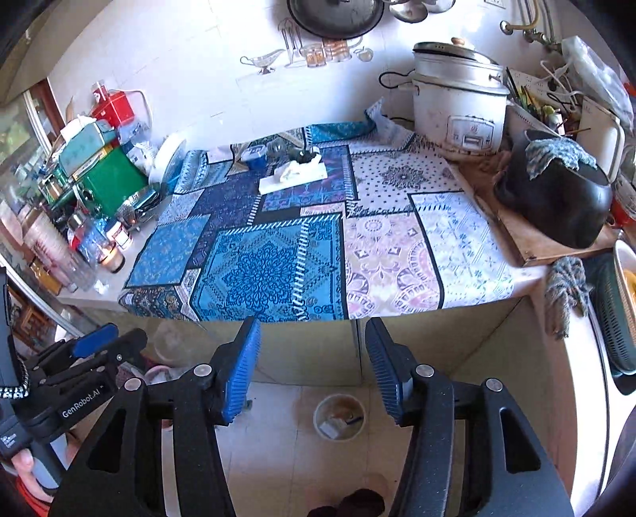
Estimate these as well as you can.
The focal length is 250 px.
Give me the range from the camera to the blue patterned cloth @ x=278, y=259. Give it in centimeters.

The depth is 38.9cm.

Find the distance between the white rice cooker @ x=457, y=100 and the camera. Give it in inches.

I'd estimate 13.5in.

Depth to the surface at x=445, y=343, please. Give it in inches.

The depth is 18.9in.

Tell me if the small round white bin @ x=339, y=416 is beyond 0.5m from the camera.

yes

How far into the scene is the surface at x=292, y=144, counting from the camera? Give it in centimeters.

67.8cm, roughly.

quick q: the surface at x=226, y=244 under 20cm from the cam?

no

